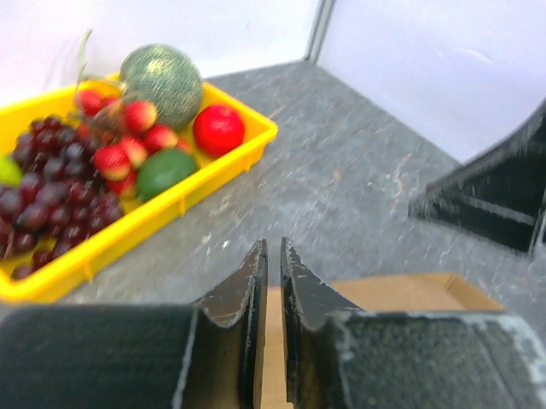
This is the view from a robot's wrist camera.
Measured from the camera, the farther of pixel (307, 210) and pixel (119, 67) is pixel (119, 67).
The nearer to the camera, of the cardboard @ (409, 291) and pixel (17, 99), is the cardboard @ (409, 291).
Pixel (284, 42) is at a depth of 781 millimeters.
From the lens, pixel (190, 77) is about 460 millimeters away.
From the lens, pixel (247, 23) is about 676 millimeters away.
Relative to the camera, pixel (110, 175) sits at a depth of 370 millimeters.
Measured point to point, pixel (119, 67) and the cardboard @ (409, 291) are 552 millimeters apart.
